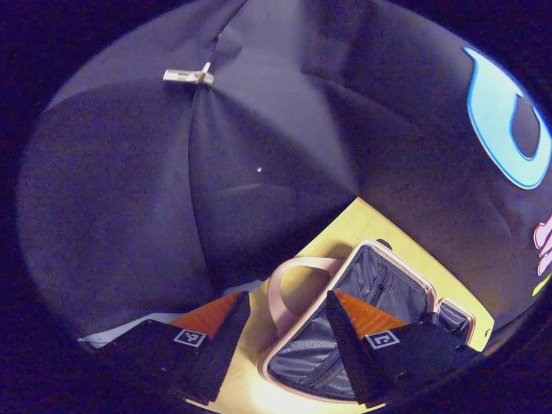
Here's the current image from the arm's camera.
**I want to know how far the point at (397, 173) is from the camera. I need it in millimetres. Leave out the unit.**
370

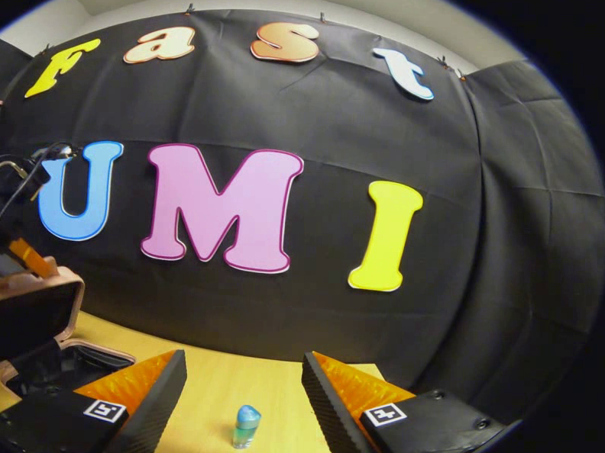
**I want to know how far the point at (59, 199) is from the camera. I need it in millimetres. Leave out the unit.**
423

